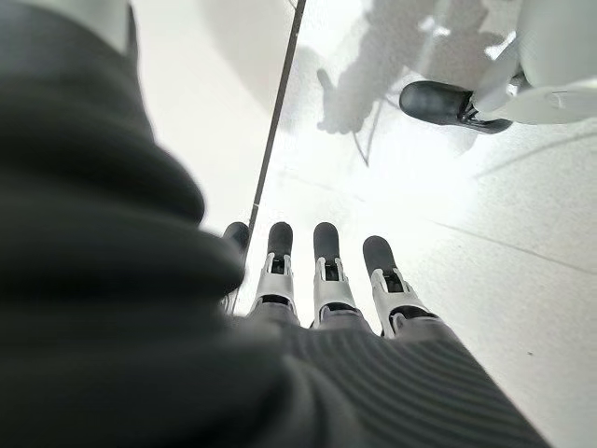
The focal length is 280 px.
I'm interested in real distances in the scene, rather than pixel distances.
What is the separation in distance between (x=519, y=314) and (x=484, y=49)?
487 millimetres

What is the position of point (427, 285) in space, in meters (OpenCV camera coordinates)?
(0.319, 0.124, 0.581)

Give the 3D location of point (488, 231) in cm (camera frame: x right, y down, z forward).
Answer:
(40.1, 1.1, 52.2)

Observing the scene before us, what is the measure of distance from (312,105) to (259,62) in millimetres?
180

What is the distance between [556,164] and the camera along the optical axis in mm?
462

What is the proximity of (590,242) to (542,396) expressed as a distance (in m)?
0.321

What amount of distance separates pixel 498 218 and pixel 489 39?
1.018 ft

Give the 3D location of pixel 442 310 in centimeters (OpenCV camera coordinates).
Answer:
(34.9, 17.6, 57.9)

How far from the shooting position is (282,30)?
459mm

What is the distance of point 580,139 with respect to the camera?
44.1 cm

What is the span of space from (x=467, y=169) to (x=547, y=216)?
0.499 feet

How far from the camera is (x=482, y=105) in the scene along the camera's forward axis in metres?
0.349

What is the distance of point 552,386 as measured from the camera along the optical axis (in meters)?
0.528

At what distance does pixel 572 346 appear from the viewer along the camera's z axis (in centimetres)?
50.3

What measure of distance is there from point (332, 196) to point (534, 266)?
392mm

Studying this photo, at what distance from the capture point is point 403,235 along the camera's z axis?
58.0 cm

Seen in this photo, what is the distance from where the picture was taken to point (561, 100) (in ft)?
0.787

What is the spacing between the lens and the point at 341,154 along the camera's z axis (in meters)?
0.591
